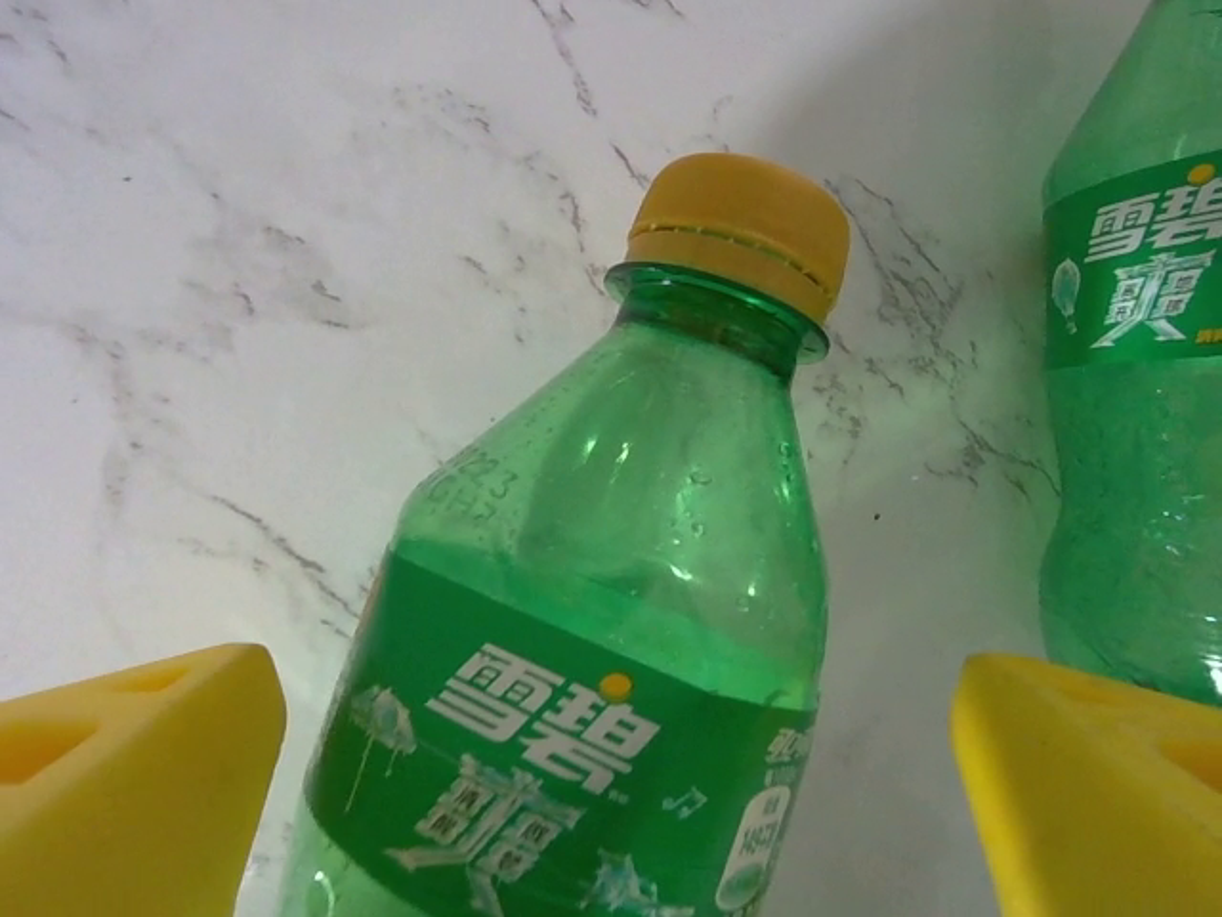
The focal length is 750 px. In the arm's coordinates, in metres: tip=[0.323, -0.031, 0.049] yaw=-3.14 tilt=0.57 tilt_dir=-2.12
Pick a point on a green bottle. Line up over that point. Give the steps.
Green bottle: at (611, 631)
Where the gripper would land: (616, 688)
Gap right in the picture ≈ -0.006 m
Gap up in the picture ≈ 0.012 m
Picture right, in the arm's axes = (cos(yaw), sin(yaw)) = (cos(-3.14), sin(-3.14)) = (-1.000, -0.002)
Picture up, in the arm's axes = (-sin(yaw), cos(yaw)) = (0.002, -1.000)
Move = gap right * picture right + gap up * picture up = -0.006 * (-1.000, -0.002) + 0.012 * (0.002, -1.000) = (0.006, -0.012) m
Target = tip + move = (0.323, -0.031) + (0.006, -0.012) = (0.329, -0.043) m
Distance to move = sqrt(0.006^2 + (-0.012)^2) = 0.013 m
Already lined up (within 0.02 m)? 0.013 < 0.02, so yes
